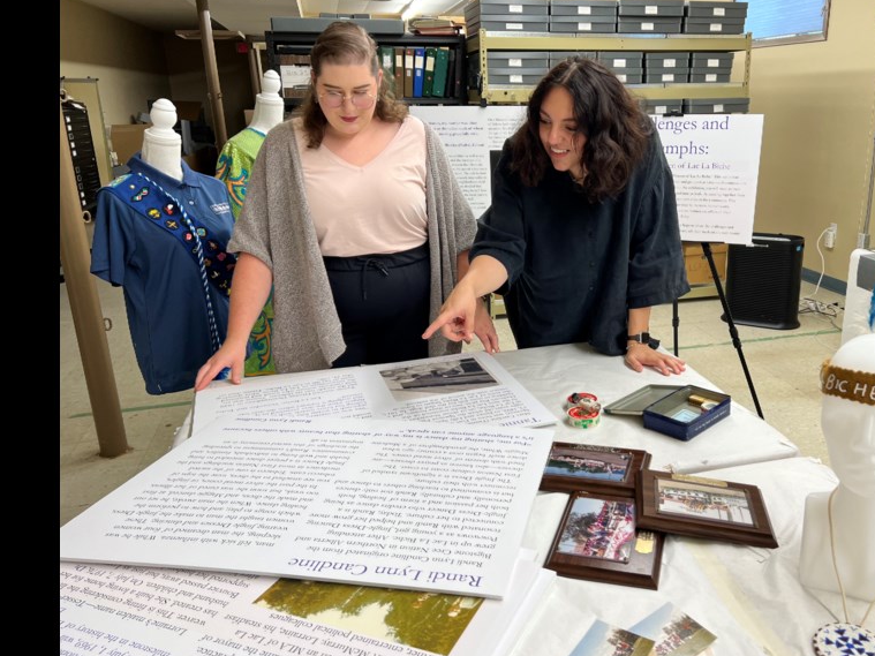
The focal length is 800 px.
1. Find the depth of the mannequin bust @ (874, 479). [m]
Measured from the camera, the mannequin bust @ (874, 479) is 0.953 m away.
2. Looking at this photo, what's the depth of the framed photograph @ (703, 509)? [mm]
The distance from the camera to the framed photograph @ (703, 509) is 1126 mm.
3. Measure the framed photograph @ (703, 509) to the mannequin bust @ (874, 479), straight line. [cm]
Going straight from the framed photograph @ (703, 509) to the mannequin bust @ (874, 479) covers 25.5 cm.
